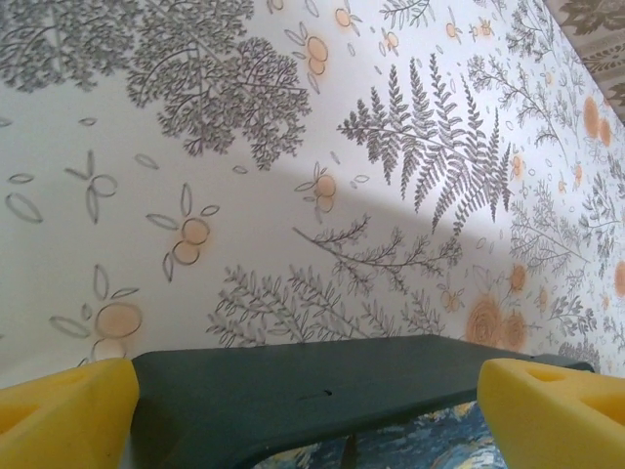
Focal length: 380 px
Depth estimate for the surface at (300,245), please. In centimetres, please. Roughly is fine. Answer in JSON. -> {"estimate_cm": 16}
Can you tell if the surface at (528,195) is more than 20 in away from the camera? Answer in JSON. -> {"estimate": false}
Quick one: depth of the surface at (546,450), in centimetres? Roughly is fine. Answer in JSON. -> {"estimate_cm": 7}
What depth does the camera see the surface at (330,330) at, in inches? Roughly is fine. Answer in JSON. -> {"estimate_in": 7}
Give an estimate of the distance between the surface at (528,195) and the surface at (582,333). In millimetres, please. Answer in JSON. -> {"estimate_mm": 158}
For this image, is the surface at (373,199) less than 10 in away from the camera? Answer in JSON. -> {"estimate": true}
